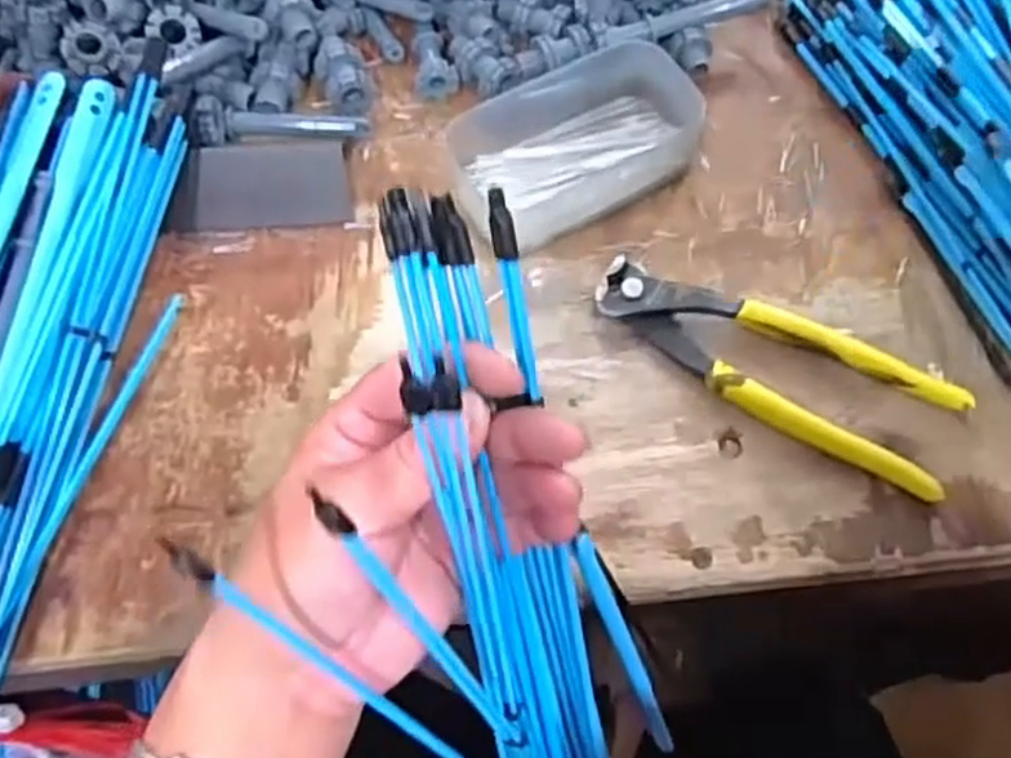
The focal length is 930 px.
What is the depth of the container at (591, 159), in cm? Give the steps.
Opposite edges: (458, 203), (698, 87)
Physical span parallel to the image plane: about 12.8 cm
Apparent span = sqrt((698 - 458)^2 + (203 - 87)^2) = 267 px
Depth = focal length * physical span / apparent span = 930 * 12.8 / 267 = 44.6 cm
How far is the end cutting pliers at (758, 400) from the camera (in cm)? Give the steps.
Opposite edges: (603, 316), (932, 476)
Physical span parallel to the image plane: about 15.5 cm
Apparent span = sqrt((932 - 603)^2 + (476 - 316)^2) = 366 px
Depth = focal length * physical span / apparent span = 930 * 15.5 / 366 = 39.4 cm
